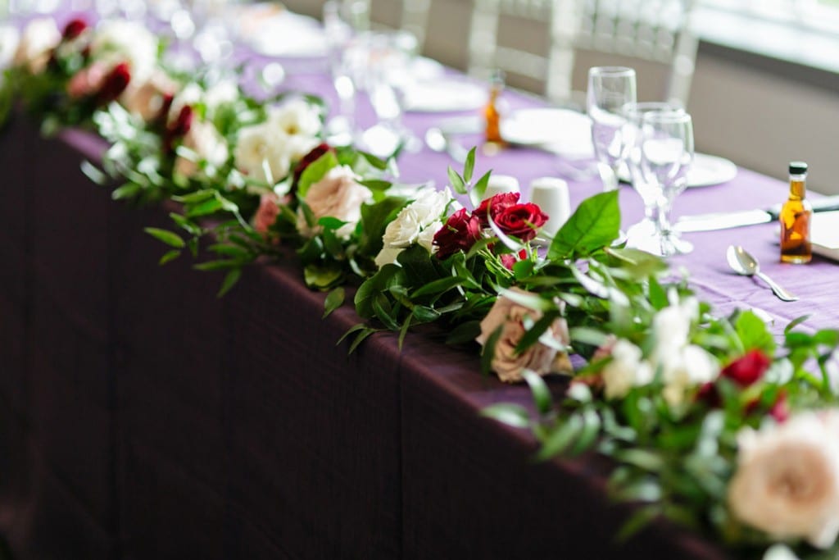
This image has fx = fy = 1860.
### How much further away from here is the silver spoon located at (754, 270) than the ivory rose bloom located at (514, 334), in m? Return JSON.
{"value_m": 0.36}

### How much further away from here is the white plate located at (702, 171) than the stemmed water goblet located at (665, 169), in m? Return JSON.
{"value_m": 0.46}

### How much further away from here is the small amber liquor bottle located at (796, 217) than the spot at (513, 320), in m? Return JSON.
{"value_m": 0.41}

